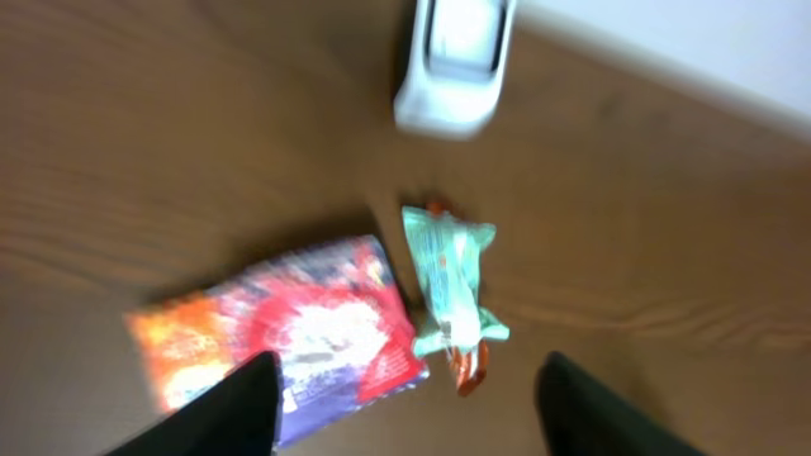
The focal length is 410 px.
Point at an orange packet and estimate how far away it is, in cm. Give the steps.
Pixel: (179, 335)
Endpoints: (145, 364), (223, 333)
Span in the image = √((223 - 145)² + (364 - 333)²) = 84 px
True span ≈ 5.7 cm
Distance from the camera = focal length · true span / span in the image = 410 · 5.7 / 84 = 27.8 cm
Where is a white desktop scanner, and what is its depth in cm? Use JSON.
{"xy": [449, 93], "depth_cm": 35.4}
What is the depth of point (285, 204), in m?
0.357
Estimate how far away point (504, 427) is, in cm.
40.4
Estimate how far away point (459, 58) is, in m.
0.357
